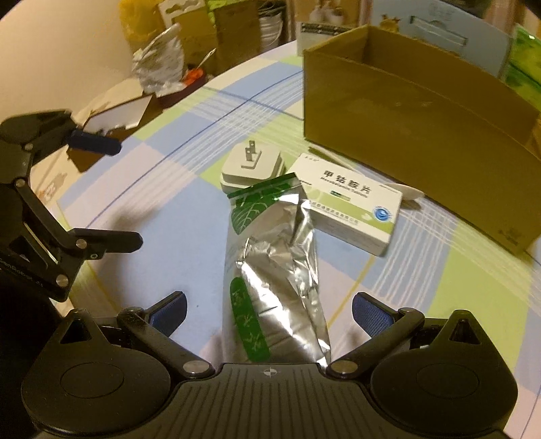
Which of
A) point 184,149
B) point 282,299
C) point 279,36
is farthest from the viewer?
point 279,36

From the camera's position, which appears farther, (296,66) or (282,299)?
(296,66)

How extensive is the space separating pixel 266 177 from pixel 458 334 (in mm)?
220

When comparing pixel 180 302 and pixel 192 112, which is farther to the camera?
pixel 192 112

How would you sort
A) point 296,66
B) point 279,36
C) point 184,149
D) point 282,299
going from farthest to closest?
point 279,36 > point 296,66 > point 184,149 > point 282,299

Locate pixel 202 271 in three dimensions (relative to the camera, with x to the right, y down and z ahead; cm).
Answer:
(-6.6, 3.7, 23.6)

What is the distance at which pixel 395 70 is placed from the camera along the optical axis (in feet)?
1.065

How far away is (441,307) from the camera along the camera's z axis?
0.200 meters

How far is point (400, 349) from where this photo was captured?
2.68 inches

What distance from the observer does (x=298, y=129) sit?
0.338m

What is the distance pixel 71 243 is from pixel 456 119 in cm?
31.3

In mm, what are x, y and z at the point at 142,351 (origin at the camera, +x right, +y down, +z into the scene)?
(-42, 39, 68)

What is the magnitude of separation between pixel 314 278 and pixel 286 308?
48mm

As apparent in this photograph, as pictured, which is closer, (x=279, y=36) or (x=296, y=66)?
(x=296, y=66)

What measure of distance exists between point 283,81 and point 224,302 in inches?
16.23

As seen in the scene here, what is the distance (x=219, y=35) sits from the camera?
863 mm

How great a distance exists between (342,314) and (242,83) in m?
0.433

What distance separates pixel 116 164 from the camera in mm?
326

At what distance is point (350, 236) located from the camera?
234mm

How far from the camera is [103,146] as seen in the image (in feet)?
0.576

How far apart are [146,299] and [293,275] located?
0.484 ft

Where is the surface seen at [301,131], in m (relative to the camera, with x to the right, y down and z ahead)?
(0.044, -0.142, 0.334)

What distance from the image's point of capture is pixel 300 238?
21.2cm
